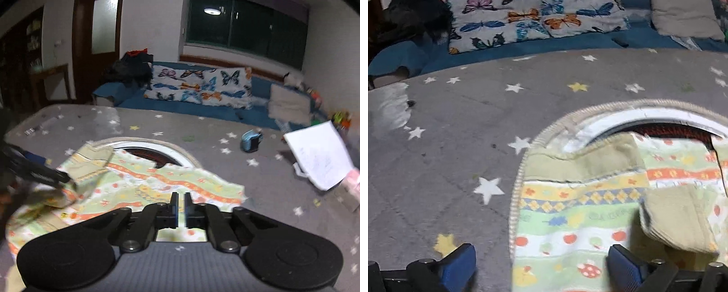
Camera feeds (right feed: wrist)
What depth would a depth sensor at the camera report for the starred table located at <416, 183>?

22.8 cm.

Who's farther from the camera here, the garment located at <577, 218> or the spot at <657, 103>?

The spot at <657, 103>.

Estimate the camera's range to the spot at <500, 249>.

17.4 cm.

